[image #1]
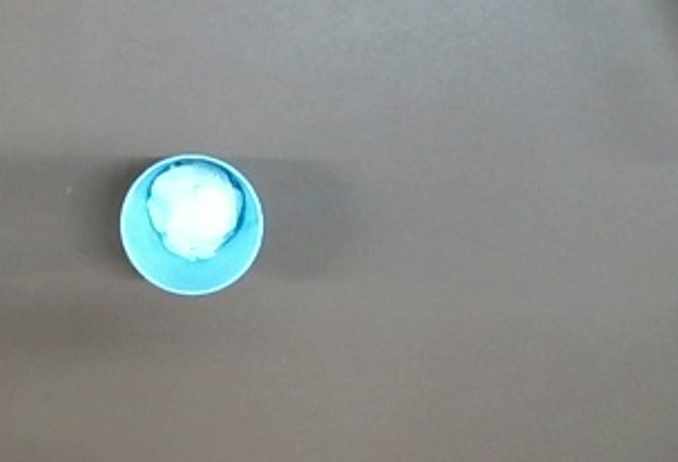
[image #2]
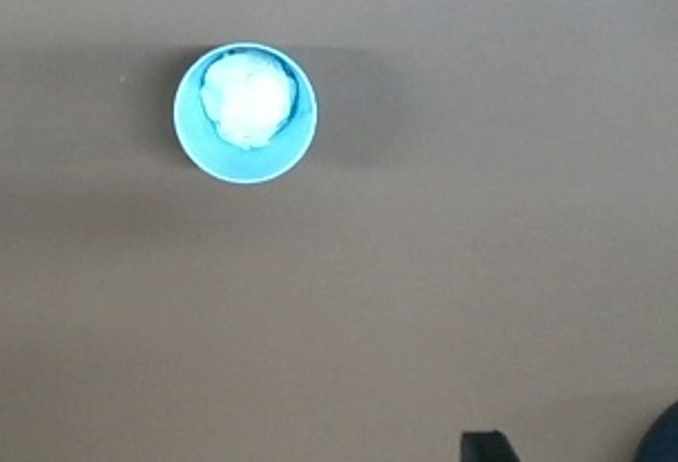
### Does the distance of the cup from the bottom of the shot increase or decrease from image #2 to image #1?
Decrease.

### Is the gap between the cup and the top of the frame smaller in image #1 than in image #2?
No.

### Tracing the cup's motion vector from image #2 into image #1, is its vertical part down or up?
Down.

